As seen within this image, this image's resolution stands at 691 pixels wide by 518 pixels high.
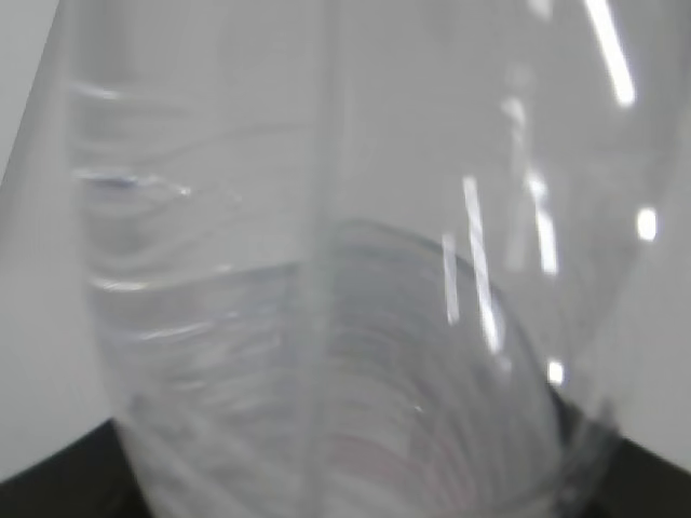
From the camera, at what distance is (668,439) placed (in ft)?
1.081

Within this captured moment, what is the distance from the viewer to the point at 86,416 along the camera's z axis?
1.244 feet

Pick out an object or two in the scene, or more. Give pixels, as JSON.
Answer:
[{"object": "bottle", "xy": [325, 271]}]

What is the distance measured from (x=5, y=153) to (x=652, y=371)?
1.696 feet

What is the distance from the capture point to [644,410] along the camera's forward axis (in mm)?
340

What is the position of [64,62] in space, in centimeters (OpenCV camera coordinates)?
(-25.1, -15.7, 47.2)

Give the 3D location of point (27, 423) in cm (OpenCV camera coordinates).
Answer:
(-22.6, 13.0, 37.7)

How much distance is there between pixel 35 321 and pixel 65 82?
20.9 centimetres

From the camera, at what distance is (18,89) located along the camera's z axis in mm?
461

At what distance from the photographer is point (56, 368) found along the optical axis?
1.278ft

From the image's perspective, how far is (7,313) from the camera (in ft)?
1.320

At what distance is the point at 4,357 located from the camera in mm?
392

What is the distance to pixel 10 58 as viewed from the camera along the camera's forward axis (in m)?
0.454

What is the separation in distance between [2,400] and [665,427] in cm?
44.7

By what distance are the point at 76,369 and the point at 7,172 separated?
17.9cm
